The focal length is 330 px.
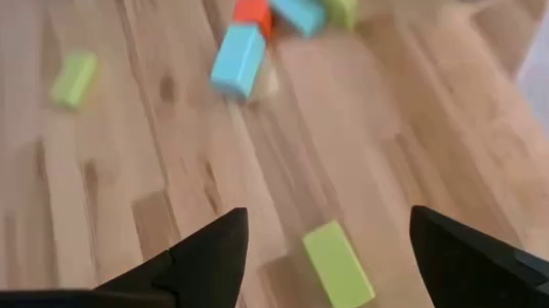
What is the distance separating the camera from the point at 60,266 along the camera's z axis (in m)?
0.329

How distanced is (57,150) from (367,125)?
0.323 metres

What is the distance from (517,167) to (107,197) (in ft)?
1.195

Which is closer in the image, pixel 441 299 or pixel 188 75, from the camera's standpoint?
pixel 441 299

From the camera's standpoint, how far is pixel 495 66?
268mm

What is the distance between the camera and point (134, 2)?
40.5cm

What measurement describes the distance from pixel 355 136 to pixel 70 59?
34.0 cm

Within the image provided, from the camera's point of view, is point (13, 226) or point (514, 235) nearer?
point (514, 235)

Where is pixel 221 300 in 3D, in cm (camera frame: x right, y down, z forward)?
(-1.3, 3.6, 8.2)

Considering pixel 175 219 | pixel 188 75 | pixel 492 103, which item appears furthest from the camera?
pixel 188 75

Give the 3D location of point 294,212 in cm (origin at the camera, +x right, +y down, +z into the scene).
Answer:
(1.7, 4.9, 28.1)

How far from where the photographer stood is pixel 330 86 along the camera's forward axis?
0.305 meters

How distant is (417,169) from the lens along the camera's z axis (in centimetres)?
26.2

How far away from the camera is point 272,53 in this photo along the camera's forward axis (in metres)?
0.332

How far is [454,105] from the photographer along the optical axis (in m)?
0.268

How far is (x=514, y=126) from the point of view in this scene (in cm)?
25.0

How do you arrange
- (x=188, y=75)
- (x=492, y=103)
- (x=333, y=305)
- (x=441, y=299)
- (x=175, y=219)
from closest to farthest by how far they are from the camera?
(x=441, y=299)
(x=333, y=305)
(x=492, y=103)
(x=175, y=219)
(x=188, y=75)

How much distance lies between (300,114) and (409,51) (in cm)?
11.3

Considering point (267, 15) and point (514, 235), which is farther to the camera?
point (267, 15)

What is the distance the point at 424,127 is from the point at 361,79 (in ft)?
0.232

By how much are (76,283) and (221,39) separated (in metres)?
0.274

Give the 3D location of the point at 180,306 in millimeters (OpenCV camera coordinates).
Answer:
(-17, 28, 62)

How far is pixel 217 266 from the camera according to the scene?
0.258 feet
